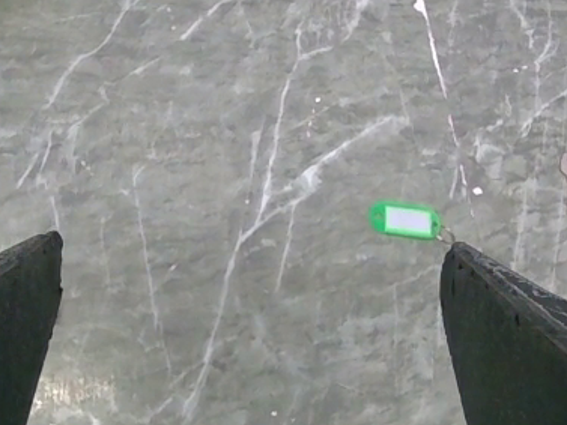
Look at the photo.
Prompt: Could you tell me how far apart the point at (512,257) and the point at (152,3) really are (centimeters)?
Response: 30.3

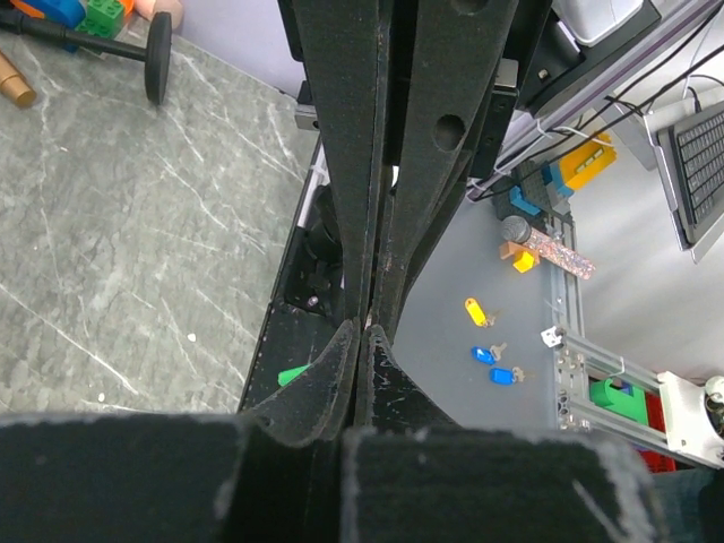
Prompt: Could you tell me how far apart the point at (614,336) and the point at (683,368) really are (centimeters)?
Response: 38.9

